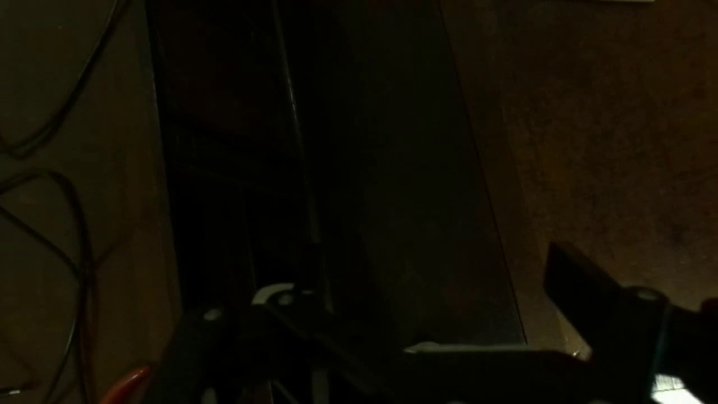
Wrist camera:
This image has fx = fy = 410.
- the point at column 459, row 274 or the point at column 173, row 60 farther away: the point at column 459, row 274
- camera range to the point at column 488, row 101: 49 centimeters
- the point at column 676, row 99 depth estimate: 43 centimeters
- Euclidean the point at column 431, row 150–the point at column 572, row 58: 19 centimeters
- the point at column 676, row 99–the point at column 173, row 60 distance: 51 centimeters
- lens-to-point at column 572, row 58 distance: 47 centimeters
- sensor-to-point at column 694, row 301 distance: 41 centimeters
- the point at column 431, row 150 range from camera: 51 centimeters
